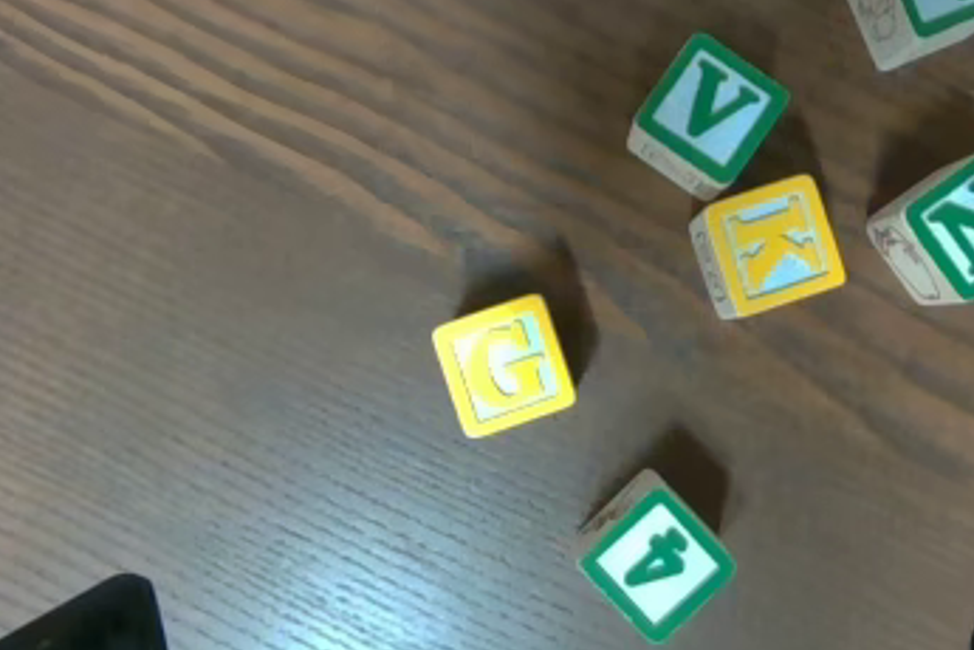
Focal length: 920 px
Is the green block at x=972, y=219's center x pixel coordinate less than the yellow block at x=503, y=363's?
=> no
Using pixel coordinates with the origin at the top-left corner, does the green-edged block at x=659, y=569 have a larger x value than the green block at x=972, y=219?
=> no
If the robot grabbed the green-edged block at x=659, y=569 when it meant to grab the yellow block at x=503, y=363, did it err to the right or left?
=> right
